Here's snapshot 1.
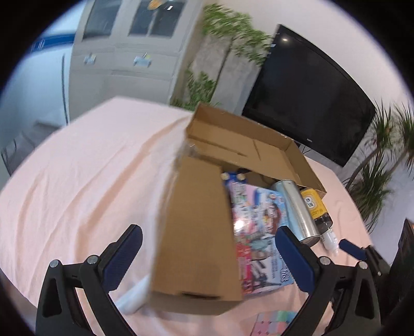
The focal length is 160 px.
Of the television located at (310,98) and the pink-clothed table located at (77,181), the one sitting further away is the television.
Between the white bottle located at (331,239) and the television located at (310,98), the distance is ninety-six centimetres.
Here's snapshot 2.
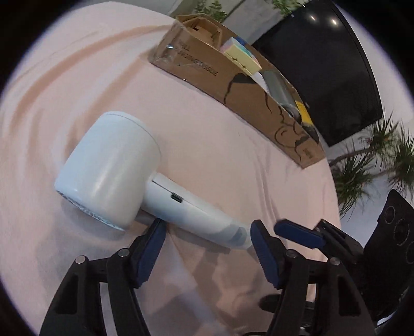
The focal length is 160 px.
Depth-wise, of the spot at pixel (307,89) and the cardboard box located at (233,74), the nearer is the cardboard box located at (233,74).
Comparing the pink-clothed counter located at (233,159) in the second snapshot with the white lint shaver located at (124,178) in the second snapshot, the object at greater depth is the pink-clothed counter.
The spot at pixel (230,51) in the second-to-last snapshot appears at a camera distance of eighty-seven centimetres.
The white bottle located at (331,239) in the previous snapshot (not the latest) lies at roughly twenty-six centimetres from the camera.
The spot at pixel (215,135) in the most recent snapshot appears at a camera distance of twenty-one centimetres.
